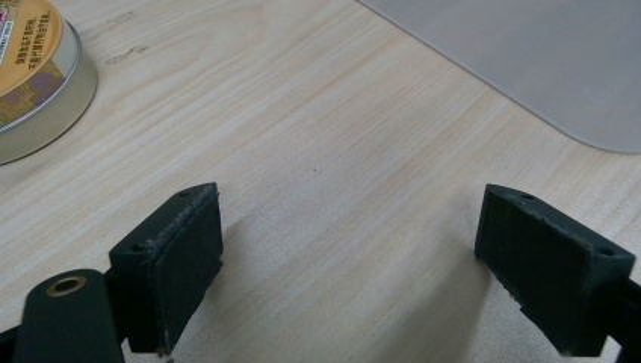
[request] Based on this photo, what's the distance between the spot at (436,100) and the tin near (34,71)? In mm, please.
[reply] 144 mm.
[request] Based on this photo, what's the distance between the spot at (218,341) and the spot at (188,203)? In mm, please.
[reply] 43 mm.
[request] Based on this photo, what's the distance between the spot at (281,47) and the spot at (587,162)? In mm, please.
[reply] 131 mm.
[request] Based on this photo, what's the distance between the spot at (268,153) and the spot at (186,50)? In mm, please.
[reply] 68 mm.
